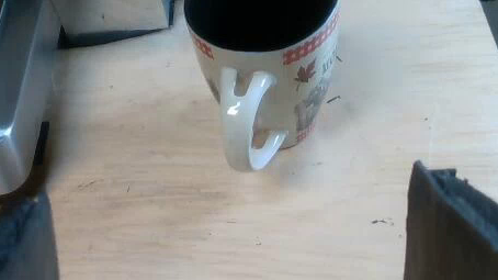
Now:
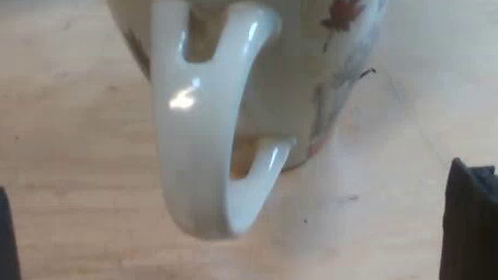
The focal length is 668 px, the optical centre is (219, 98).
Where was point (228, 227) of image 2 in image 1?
[250, 167]
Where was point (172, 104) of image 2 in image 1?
[228, 112]
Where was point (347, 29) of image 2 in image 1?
[307, 81]
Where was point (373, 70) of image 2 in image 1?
[339, 97]
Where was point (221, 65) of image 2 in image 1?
[248, 97]
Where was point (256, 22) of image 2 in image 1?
[264, 79]
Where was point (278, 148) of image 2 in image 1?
[278, 135]
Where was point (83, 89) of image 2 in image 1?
[178, 102]
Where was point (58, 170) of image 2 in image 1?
[166, 145]
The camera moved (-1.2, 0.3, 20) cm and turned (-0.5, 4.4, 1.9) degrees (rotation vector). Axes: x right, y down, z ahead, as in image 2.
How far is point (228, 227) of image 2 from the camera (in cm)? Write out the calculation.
In image 1: (250, 167)
Lens distortion: small
Without the rotation = (250, 167) rotated by (0.5, -4.4, -1.9) degrees = (201, 161)
Shift in y = 161 - 227 = -66 px
Pixels from centre = 161 - 98 = 63 px
Depth = (focal length * move down - pixels from centre * move ahead) / shift = (668 * 0.3 - 63 * 20) / (-66) = (200.4 - 1260) / (-66) = -1059.6 / (-66) = 16.1 cm
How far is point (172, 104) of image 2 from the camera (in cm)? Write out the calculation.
In image 1: (228, 112)
Lens distortion: small
Without the rotation = (228, 112) rotated by (0.5, -4.4, -1.9) degrees = (177, 107)
Shift in x = 177 - 172 = 5 px, too small to triangulate
Estimated depth ~ 13.9 cm
